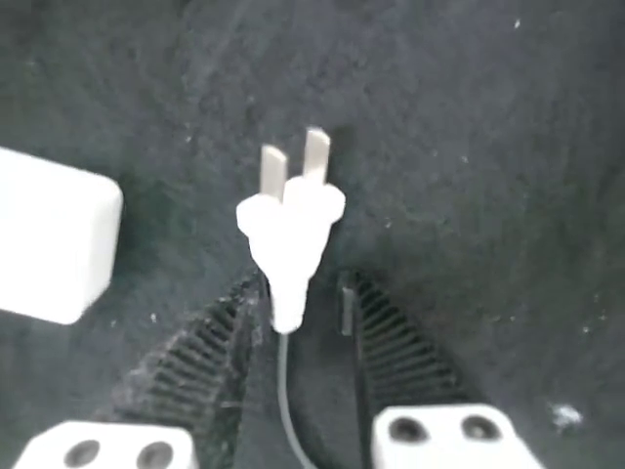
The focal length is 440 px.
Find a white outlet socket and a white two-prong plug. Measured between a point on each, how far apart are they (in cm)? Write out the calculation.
White outlet socket: pixel (54, 249), depth: about 9.5 cm
White two-prong plug: pixel (290, 220), depth: about 10.5 cm
Difference in the image plane: about 5.1 cm
Depth difference = 10.5 - 9.5 = 1.0 cm
Distance = sqrt(difference in the image plane^2 + depth difference^2) = sqrt(5.1^2 + 1.0^2) = 5.2 cm
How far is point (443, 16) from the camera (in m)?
0.094
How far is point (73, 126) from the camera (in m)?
0.104
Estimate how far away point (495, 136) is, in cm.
10.4
